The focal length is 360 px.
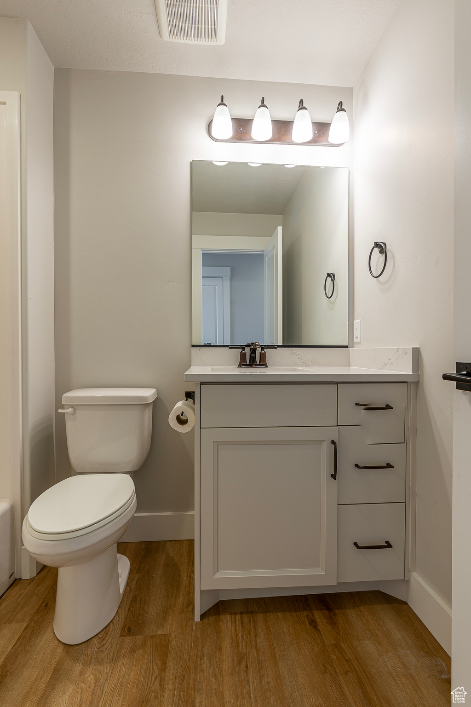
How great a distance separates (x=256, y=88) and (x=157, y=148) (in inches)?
24.5

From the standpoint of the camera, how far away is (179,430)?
144 centimetres

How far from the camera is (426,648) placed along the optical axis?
1.17 m

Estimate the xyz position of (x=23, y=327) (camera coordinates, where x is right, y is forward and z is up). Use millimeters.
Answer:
(-927, 1562, 112)

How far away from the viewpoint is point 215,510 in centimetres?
128

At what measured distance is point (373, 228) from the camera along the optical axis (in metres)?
1.71

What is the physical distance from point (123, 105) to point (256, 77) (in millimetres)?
703

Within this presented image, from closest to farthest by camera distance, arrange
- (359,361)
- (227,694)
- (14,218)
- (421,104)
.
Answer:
1. (227,694)
2. (421,104)
3. (14,218)
4. (359,361)

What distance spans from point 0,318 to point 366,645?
1.87m

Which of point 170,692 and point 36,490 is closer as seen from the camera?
point 170,692

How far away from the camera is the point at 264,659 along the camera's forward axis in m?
1.13

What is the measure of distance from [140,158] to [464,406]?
1832 millimetres

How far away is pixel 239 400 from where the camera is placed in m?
1.29

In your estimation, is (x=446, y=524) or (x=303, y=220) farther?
(x=303, y=220)

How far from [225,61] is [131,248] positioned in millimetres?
1018

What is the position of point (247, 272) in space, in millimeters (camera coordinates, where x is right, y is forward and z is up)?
(62, 1895, 431)

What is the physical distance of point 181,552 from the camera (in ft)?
5.74

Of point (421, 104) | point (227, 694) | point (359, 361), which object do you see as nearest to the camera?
point (227, 694)

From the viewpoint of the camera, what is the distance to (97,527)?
113cm

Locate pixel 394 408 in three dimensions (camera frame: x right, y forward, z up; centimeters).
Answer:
(61, 136, -21)

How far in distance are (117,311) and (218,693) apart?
1.55 metres

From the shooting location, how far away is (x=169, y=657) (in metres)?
1.13

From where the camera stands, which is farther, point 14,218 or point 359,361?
point 359,361
